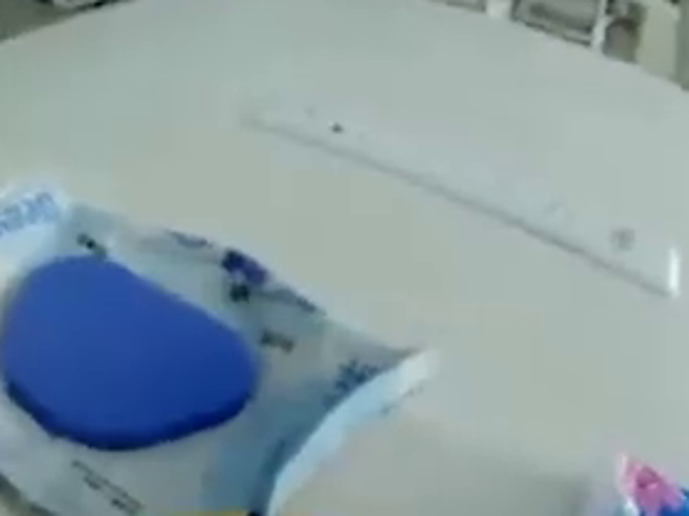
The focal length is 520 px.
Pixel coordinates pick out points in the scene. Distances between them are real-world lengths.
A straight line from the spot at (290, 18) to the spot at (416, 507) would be 59.3 cm long.
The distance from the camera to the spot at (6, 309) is 18.2 cm.
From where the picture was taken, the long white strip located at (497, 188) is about 31.3 cm away.
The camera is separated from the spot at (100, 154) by 30.1 cm.
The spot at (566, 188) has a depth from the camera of 32.8 cm.
